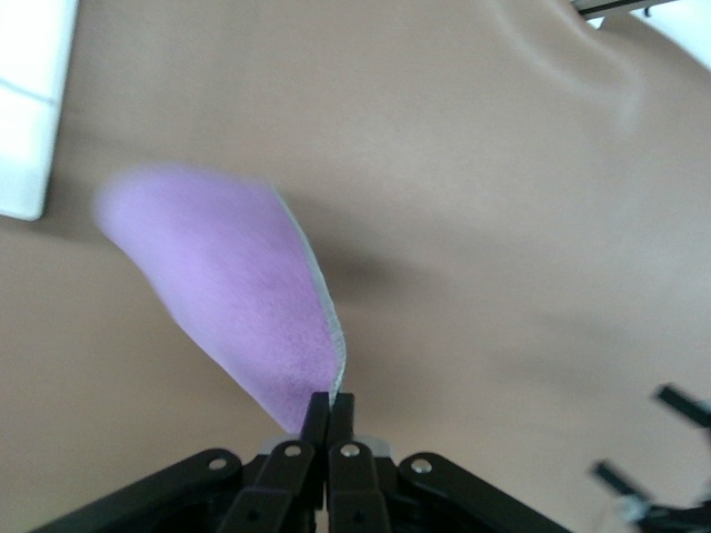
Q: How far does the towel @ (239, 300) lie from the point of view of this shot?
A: That's 0.191 m.
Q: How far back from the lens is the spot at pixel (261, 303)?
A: It's 0.189 m away.
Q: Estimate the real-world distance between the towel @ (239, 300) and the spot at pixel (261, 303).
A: The distance is about 0.011 m.
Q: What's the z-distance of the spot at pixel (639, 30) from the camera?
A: It's about 0.560 m away.
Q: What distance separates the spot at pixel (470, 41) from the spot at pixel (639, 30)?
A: About 0.253 m.
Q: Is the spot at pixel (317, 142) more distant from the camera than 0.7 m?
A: No.
